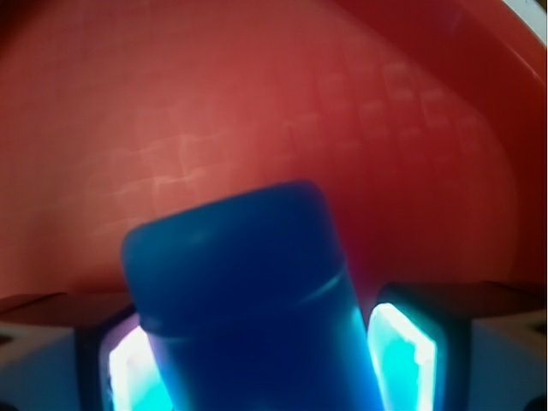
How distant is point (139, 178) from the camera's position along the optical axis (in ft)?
0.244

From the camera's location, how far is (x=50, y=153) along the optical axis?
0.241 ft

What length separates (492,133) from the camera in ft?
0.254

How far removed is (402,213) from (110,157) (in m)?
0.081

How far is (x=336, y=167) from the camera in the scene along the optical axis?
7.6 cm

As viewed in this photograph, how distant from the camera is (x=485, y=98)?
7.7 centimetres

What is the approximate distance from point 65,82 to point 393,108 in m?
0.090

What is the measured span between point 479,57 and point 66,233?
129mm

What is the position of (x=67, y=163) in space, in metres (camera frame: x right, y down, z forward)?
(-0.052, -0.012, 0.074)

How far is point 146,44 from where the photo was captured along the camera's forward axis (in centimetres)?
7.3

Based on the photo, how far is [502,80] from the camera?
7.7cm

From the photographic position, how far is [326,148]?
0.248 ft

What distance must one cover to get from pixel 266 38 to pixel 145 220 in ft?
0.191

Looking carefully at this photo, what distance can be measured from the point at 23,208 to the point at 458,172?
4.84 inches

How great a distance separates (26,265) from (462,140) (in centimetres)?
12.9

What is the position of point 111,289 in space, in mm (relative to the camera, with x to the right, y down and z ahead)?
(-41, 22, 76)

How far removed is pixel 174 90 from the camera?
7.3cm

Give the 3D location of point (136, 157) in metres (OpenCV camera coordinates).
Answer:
(-0.033, -0.014, 0.074)
